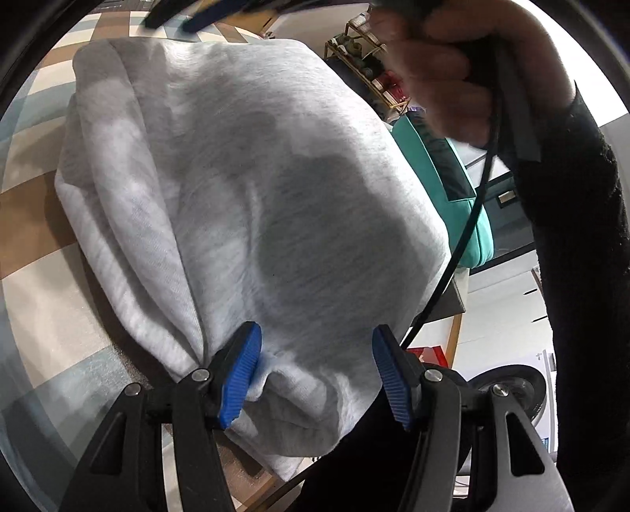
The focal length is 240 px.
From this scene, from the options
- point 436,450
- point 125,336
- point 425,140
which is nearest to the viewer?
point 436,450

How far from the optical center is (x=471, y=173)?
111.4cm

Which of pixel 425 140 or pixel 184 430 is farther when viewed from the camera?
pixel 425 140

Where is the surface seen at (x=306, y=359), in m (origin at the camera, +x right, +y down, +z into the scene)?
(-0.004, 0.049, 0.117)

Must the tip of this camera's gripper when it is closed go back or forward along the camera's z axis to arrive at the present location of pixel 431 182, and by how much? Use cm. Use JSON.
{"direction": "forward", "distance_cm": 20.7}

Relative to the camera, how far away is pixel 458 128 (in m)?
0.075

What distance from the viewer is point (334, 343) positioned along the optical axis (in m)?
0.120

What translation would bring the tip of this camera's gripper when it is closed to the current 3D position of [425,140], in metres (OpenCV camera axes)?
(0.182, -0.234, 0.195)

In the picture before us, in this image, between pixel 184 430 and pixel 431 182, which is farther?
pixel 431 182

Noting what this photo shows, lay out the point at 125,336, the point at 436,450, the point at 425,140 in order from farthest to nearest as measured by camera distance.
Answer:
the point at 425,140 → the point at 125,336 → the point at 436,450

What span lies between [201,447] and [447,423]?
0.232 ft

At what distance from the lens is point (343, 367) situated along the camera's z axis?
0.121 metres

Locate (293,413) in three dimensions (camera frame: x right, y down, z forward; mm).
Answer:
(-11, 82, 113)

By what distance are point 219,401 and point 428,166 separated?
0.394m

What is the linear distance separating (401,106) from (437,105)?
4.328 ft

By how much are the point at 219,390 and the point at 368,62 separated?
1.559m

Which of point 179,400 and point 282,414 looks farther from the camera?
point 282,414

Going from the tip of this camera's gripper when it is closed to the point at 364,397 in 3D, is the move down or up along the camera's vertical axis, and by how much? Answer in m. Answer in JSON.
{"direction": "down", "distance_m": 0.039}

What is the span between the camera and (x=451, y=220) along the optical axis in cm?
32.6

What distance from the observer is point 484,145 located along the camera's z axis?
7.3 centimetres

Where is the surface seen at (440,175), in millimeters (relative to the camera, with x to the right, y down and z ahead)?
(196, -136, 321)

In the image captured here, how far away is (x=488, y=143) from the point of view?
0.233 ft

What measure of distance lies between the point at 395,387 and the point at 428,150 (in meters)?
0.364

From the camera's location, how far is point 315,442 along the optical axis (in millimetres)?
111

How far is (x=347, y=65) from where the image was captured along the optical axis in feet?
3.444

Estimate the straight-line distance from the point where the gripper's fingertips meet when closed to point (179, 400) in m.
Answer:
0.083
